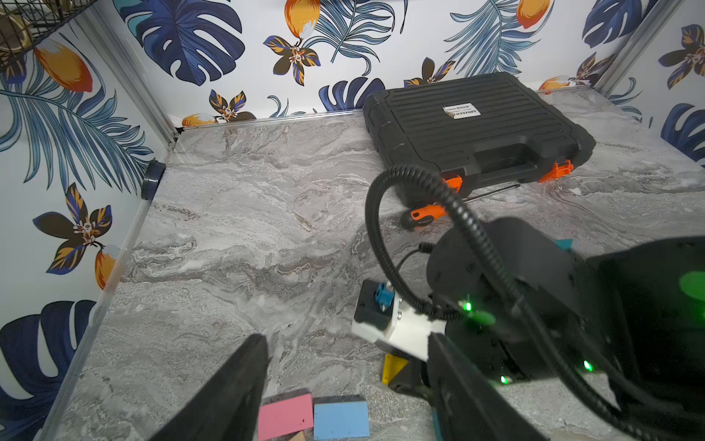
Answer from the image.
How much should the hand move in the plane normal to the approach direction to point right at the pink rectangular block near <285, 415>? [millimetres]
left by 69 mm, down by 232 mm
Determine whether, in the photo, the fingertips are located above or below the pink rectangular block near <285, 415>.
above
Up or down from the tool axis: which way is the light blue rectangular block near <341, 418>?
down
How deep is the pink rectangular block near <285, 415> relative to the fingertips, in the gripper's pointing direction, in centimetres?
~8.7 cm
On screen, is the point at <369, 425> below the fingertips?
yes
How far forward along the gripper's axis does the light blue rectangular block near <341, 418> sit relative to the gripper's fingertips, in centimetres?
~8.3 cm
